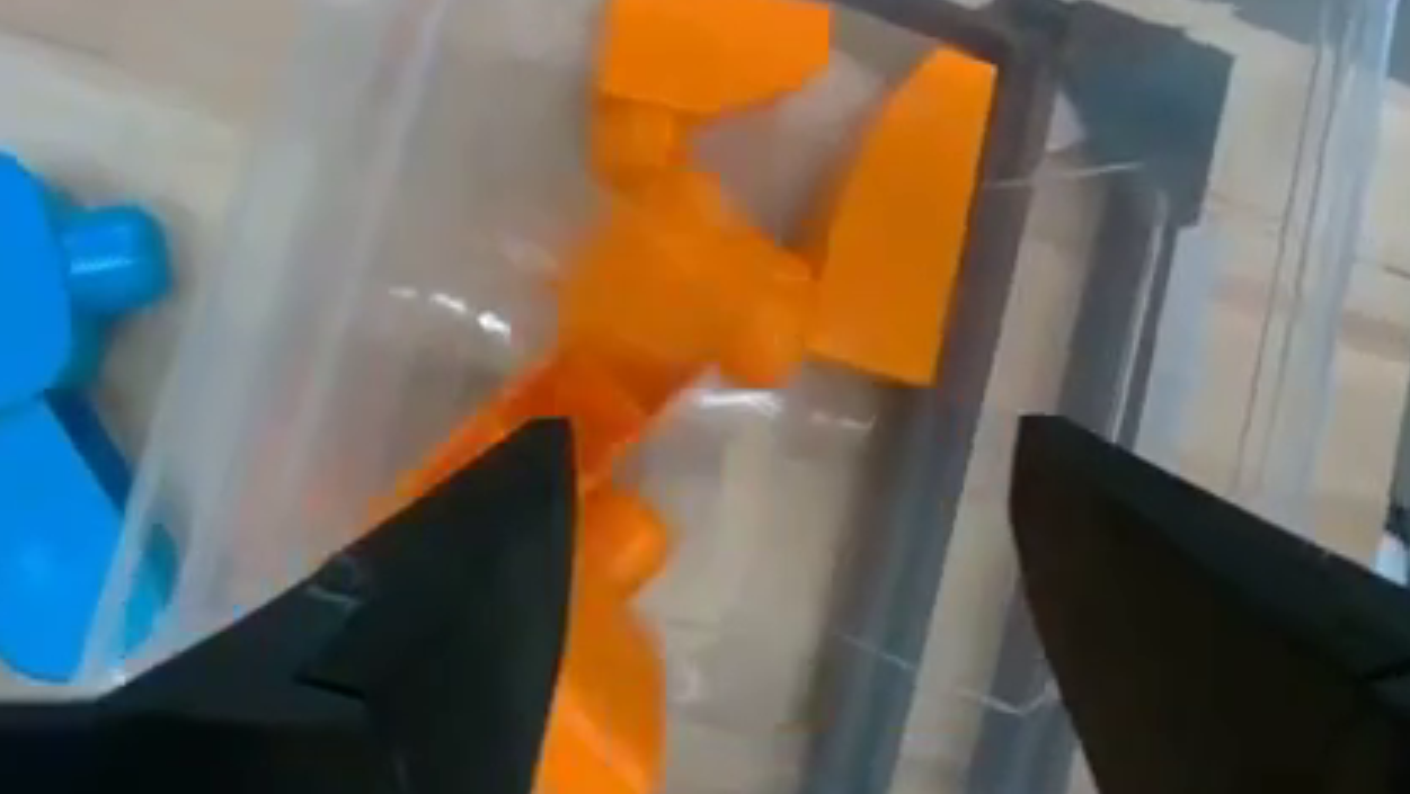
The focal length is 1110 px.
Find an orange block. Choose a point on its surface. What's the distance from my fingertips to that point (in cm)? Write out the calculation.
Where the fingertips would meet: pixel (822, 473), depth ≈ 10.9 cm
Orange block: pixel (897, 221), depth ≈ 31.3 cm
Ahead = object depth - fingertip depth = 31.3 - 10.9 = 20.4 cm
Right of the fingertips ≈ 4.1 cm
Down from the fingertips ≈ -3.7 cm
Total distance = √(ahead² + right² + down²) = √(20.4² + 4.1² + (-3.7)²) = 21.1 cm
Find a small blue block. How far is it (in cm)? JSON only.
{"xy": [11, 271], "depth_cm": 25.9}
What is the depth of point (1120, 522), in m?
0.08
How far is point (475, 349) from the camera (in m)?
0.31
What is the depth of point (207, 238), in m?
0.30
